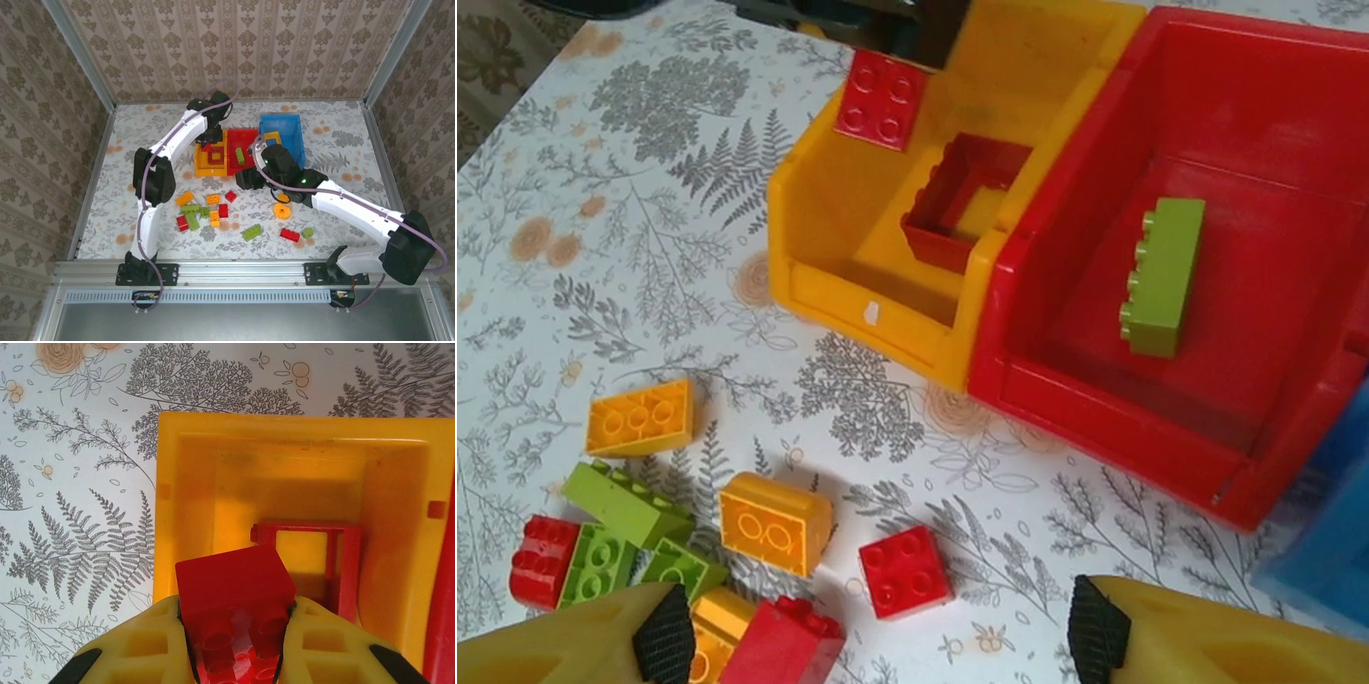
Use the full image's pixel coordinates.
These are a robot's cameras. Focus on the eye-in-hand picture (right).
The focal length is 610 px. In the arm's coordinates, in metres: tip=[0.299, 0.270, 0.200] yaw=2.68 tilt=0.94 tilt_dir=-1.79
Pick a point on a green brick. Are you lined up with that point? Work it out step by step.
Green brick: at (1163, 273)
Spot straight below the gripper: (1016, 650)
Gap right in the image ≈ 0.083 m
Gap up in the image ≈ 0.143 m
Image right, in the arm's axes = (cos(yaw), sin(yaw)) = (cos(2.68), sin(2.68)) = (-0.895, 0.445)
Image up, in the arm's axes = (-sin(yaw), cos(yaw)) = (-0.445, -0.895)
Move = gap right · image right + gap up · image up = 0.083 · (-0.895, 0.445) + 0.143 · (-0.445, -0.895) = (-0.138, -0.091) m
New position = tip + move = (0.299, 0.270) + (-0.138, -0.091) = (0.161, 0.179) m
Distance to move = √((-0.138)² + (-0.091)²) = 0.165 m
Lined up (within 0.02 m)? 0.165 ≥ 0.02, so no
